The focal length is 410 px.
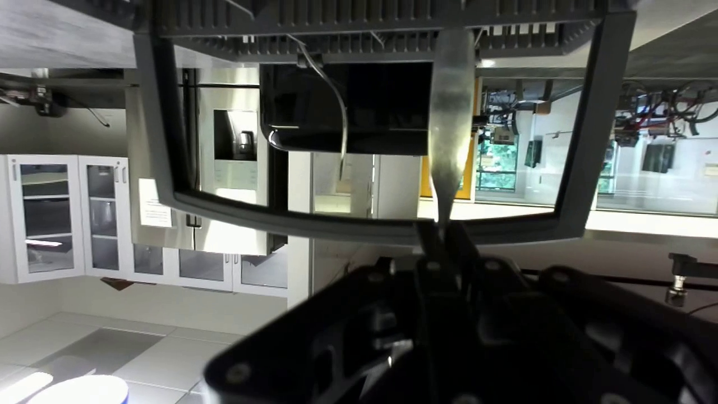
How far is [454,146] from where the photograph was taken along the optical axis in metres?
0.160

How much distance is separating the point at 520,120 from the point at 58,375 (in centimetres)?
595.4

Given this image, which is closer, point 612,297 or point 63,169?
point 612,297

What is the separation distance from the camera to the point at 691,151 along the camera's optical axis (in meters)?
5.235

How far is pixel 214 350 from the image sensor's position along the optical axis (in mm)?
3097

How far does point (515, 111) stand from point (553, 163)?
0.942m

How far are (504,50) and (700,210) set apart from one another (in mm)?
6521

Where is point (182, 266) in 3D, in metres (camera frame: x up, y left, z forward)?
(-0.464, 1.324, 3.017)

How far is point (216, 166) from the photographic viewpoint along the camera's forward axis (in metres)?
2.399

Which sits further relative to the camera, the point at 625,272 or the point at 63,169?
the point at 625,272

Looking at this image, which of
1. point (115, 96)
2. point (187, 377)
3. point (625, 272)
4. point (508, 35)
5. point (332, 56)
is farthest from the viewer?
point (625, 272)

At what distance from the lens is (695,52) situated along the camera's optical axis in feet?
13.377

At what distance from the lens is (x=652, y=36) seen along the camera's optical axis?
2.008 feet

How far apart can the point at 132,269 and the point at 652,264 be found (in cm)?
505.2

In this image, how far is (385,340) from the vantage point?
124mm

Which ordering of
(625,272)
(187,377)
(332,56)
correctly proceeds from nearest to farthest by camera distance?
(332,56) → (187,377) → (625,272)

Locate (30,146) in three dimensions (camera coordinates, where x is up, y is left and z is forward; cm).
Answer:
(45.0, 261.3, 323.6)

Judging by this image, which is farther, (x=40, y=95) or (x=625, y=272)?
(x=625, y=272)

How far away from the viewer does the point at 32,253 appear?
9.765 feet

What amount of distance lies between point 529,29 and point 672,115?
21.859 ft

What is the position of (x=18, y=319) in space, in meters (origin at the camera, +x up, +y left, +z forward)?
(-0.902, 2.670, 3.198)

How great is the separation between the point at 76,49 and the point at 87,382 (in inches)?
31.93

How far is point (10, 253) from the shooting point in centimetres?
284.9
